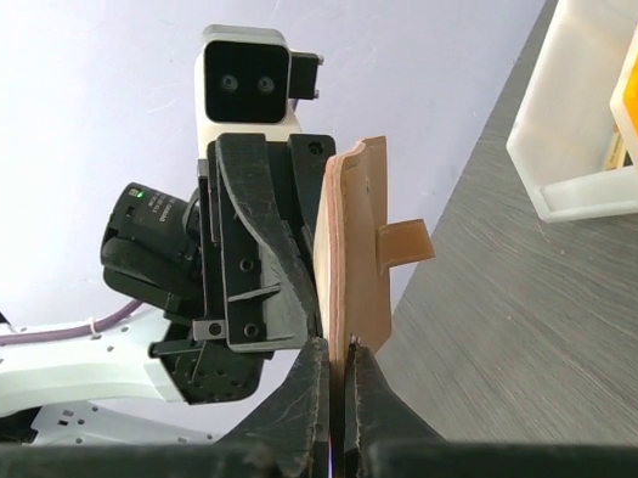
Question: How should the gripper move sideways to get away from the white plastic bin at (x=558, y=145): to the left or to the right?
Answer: left

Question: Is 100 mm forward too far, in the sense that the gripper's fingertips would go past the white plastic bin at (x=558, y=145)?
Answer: no

